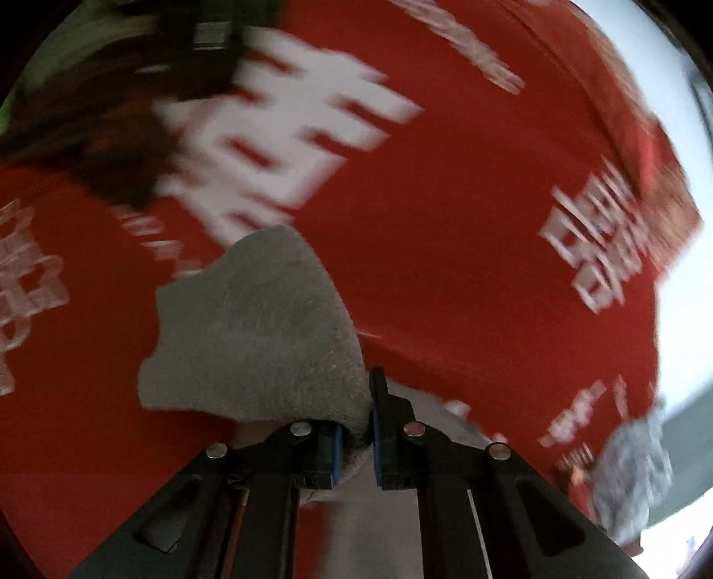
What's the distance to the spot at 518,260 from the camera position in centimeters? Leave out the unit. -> 30.8
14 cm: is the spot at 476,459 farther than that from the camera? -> no
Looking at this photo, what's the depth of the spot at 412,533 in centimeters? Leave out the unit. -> 21.2
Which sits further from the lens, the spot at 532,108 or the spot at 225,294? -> spot at 532,108
